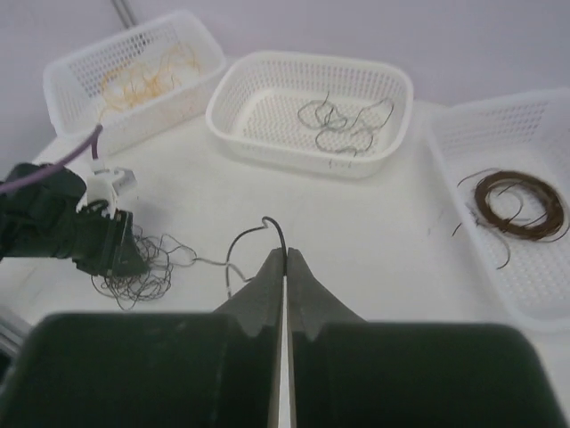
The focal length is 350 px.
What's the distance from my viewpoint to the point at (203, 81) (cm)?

65.6 cm

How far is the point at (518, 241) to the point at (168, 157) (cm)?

64.2 cm

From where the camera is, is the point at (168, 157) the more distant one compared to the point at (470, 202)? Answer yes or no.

yes

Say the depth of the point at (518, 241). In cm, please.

53.1 cm

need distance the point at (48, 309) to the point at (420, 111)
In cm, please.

76.1 cm

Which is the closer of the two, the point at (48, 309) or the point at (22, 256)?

the point at (22, 256)

